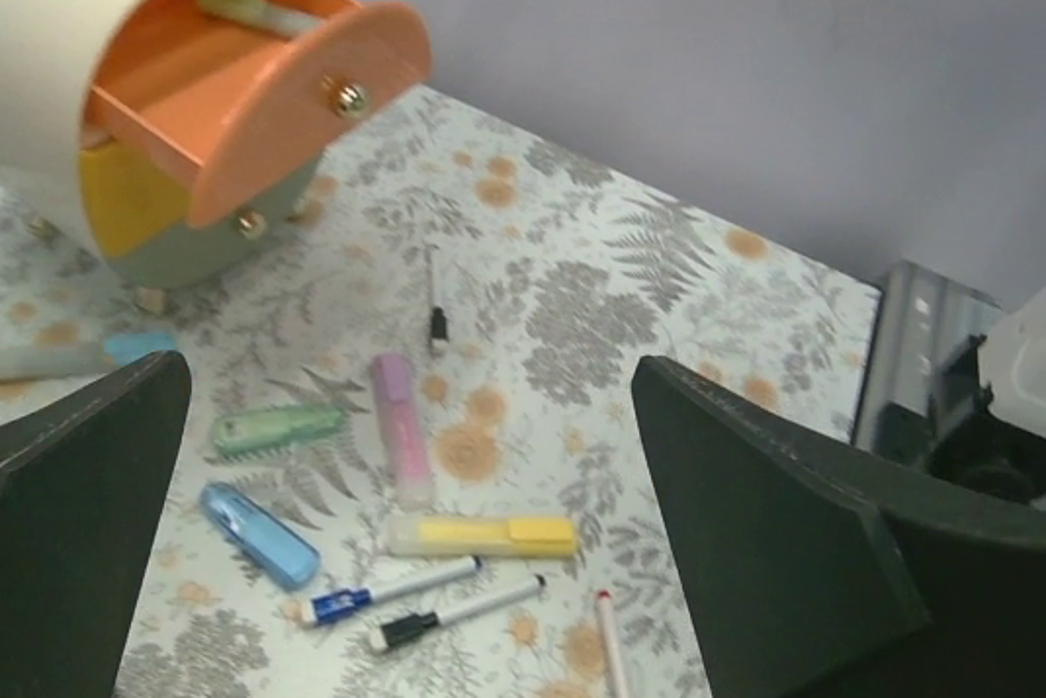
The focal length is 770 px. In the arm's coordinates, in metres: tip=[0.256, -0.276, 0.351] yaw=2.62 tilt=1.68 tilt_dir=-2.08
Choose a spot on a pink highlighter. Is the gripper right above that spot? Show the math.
Pink highlighter: pixel (397, 425)
Where the gripper would land: below the picture
Gap right in the picture ≈ 0.031 m
Gap up in the picture ≈ 0.207 m
Picture right, in the arm's axes = (cos(yaw), sin(yaw)) = (cos(2.62), sin(2.62)) = (-0.867, 0.498)
Picture up, in the arm's axes = (-sin(yaw), cos(yaw)) = (-0.498, -0.867)
Move = gap right × picture right + gap up × picture up = 0.031 × (-0.867, 0.498) + 0.207 × (-0.498, -0.867) = (-0.130, -0.164) m
Goal = tip + move = (0.256, -0.276) + (-0.130, -0.164) = (0.126, -0.440) m
Length of the move = √((-0.130)² + (-0.164)²) = 0.209 m
Lined up (within 0.02 m)? 0.209 ≥ 0.02, so no
